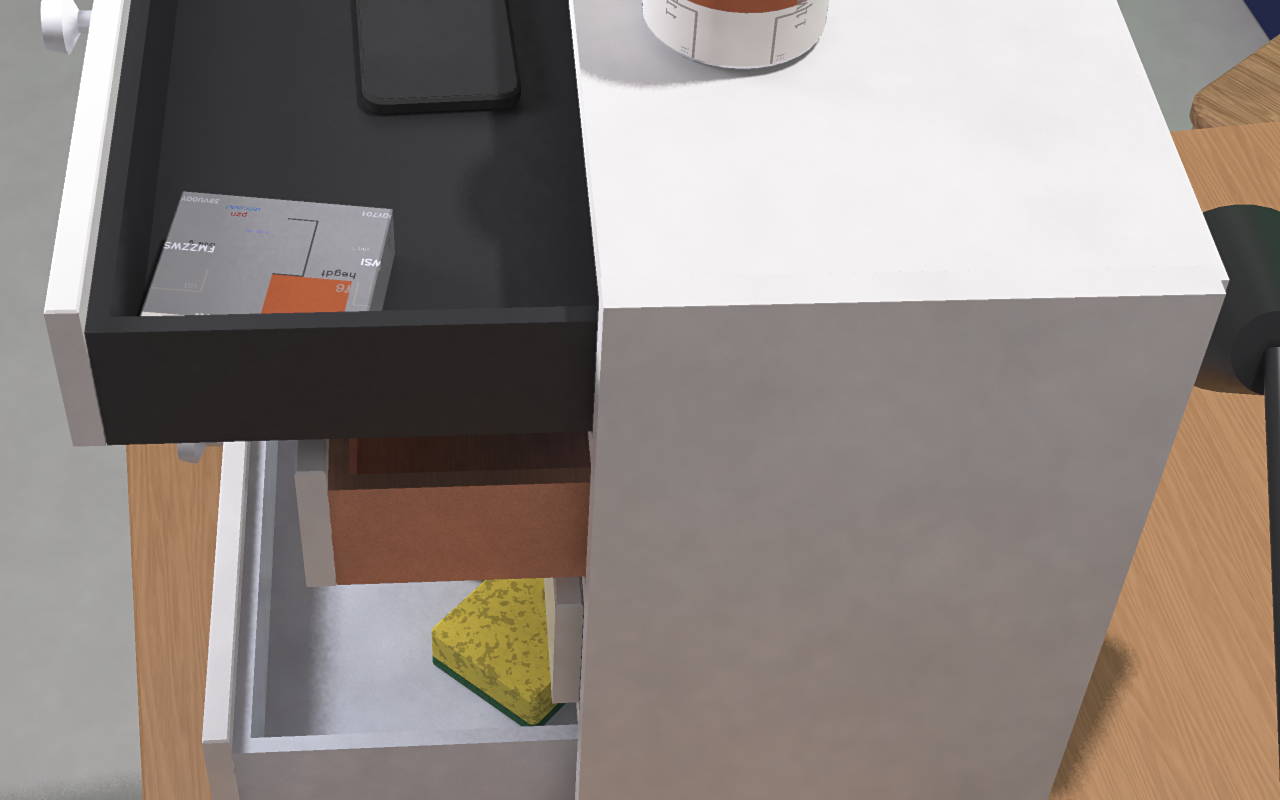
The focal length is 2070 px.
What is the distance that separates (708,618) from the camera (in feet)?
2.787

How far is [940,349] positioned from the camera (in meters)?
0.744

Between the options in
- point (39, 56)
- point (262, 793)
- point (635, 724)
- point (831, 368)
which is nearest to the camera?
point (831, 368)

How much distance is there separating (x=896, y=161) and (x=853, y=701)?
0.254 metres

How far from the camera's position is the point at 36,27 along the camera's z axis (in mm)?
3070

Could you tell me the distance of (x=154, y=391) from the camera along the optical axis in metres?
0.761

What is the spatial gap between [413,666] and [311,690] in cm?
5.2

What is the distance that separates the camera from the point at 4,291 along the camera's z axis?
268.6 centimetres

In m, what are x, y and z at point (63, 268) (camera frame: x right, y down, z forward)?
(-0.206, -0.047, 0.740)

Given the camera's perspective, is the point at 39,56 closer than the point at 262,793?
No

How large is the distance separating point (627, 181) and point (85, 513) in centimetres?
181.0

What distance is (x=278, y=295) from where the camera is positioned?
799mm

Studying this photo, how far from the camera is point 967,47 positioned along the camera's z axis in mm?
829

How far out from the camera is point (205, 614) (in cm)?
119.0

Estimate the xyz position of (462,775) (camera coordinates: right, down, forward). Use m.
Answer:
(-0.083, 0.175, 0.963)

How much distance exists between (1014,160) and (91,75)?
0.361 metres

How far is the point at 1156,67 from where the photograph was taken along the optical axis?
3139mm

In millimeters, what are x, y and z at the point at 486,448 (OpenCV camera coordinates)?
(-67, 21, 904)

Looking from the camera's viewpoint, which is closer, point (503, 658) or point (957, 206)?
point (957, 206)

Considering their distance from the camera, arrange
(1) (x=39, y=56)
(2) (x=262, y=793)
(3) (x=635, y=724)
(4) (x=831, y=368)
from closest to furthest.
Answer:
(4) (x=831, y=368), (3) (x=635, y=724), (2) (x=262, y=793), (1) (x=39, y=56)

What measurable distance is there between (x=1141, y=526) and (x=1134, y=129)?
6.24 inches

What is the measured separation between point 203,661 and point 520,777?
0.277m

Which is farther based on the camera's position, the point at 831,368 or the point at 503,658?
the point at 503,658
